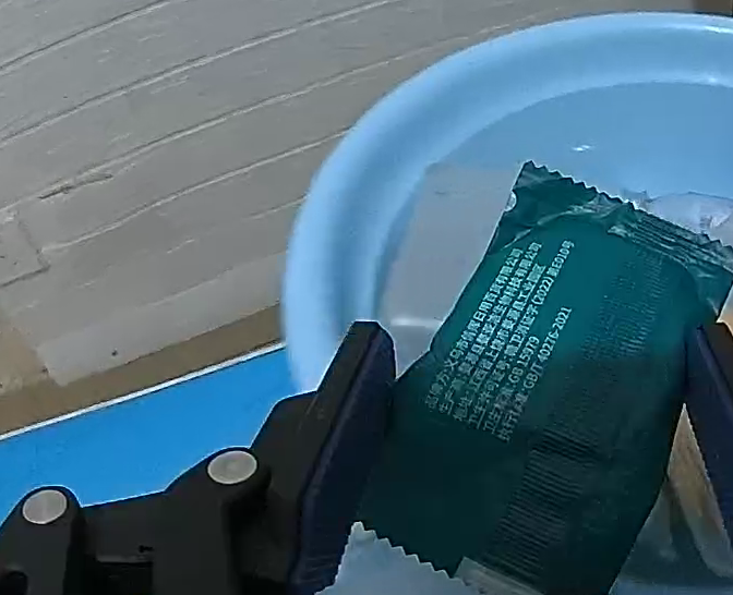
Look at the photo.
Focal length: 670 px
Question: What's the depth to the spot at (167,238)?
Answer: Roughly 795 millimeters

Question: Find the distance between the spot at (692,386) and the camera.
Answer: Roughly 104 millimeters

Question: Which of the spot at (191,529) and the spot at (460,28) is the camera farther from?
Answer: The spot at (460,28)

Question: Between the spot at (537,233) and the spot at (277,568), which is further from where the shot was taken?
Answer: The spot at (537,233)

Question: Roughly how far is the spot at (191,529) from the spot at (537,233) in the actual scene?
Answer: Roughly 82 millimeters

Question: what's the real distance the spot at (167,238) to the spot at (277,568)
Answer: Roughly 763 millimeters

Question: If I drew a straight line from the spot at (460,28) to the spot at (692,386), how long would it be?
Answer: Roughly 685 millimeters

